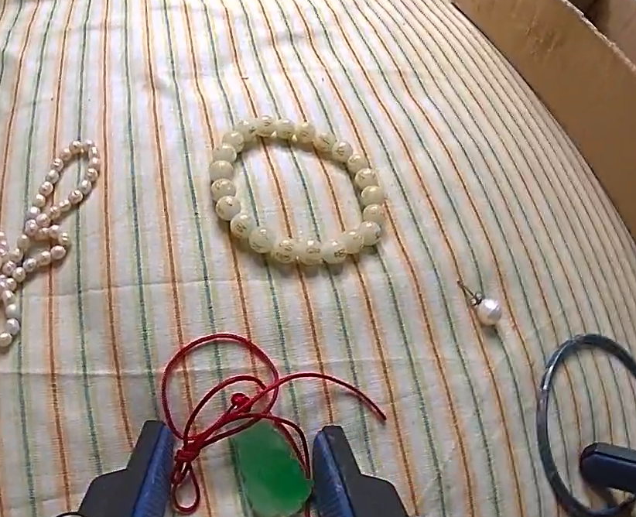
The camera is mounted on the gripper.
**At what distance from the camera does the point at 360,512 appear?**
I'd say 81 mm.

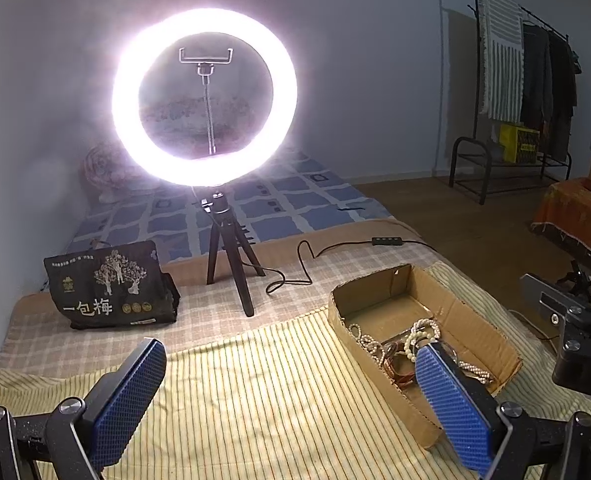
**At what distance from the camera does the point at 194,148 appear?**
I'd say 404 mm.

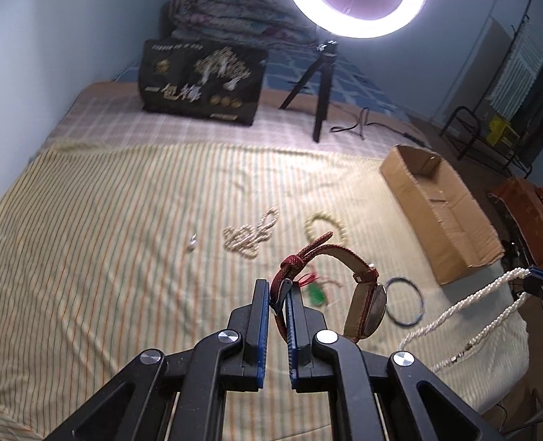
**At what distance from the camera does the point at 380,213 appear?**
I'd say 373 mm.

